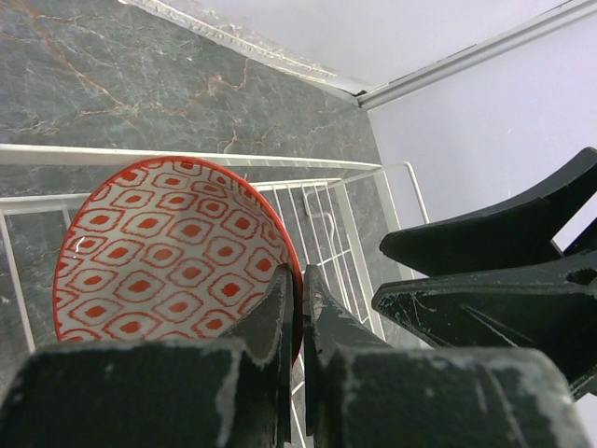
Question: Is it more than 300 millimeters from the camera to the surface at (129, 177)? True or false?
Answer: false

Question: Measure the surface at (76, 265) to the surface at (129, 177), straight line. Report lengths in mm.
Answer: 47 millimeters

Question: I need to know: is the surface at (63, 315) over 80 millimeters from the camera? True or false?
Answer: true

Question: How much is the distance from the surface at (200, 184) to the surface at (78, 41) (mm)?
Answer: 184 millimeters

